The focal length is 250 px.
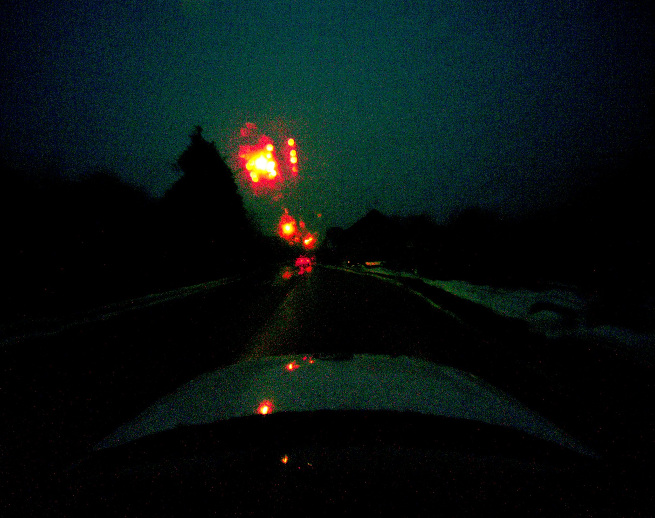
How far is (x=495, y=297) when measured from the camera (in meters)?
8.58

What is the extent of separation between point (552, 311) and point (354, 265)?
32.6 meters

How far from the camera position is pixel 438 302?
26.3 feet

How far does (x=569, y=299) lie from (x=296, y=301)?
9.24 metres

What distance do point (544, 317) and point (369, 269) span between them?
79.1ft

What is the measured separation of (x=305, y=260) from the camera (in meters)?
48.4

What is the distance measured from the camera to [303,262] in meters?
48.5

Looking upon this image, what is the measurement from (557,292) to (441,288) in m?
4.17

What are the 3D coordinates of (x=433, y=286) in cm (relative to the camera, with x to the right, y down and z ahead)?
(537, 137, 1271)

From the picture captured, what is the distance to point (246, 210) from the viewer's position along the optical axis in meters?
21.5

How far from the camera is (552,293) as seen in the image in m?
9.67

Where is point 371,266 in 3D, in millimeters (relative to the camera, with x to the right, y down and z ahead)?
(6014, 1019, 34359)

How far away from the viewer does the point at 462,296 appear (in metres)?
9.15

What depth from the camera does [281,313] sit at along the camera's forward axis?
714 centimetres

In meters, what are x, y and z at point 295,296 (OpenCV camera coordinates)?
(-1.28, 1.52, 10.22)

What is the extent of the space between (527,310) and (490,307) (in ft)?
2.82

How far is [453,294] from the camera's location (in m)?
9.60

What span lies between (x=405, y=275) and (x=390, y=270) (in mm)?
7556
